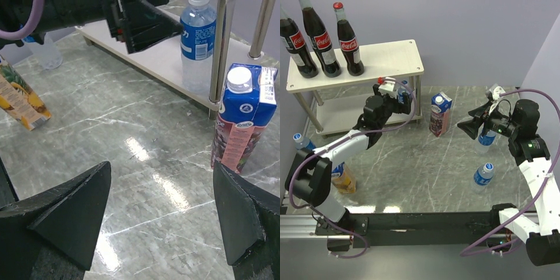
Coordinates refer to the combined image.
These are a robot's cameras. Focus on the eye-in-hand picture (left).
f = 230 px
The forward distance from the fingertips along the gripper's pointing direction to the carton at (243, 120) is 14 centimeters.
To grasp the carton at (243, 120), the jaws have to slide right.
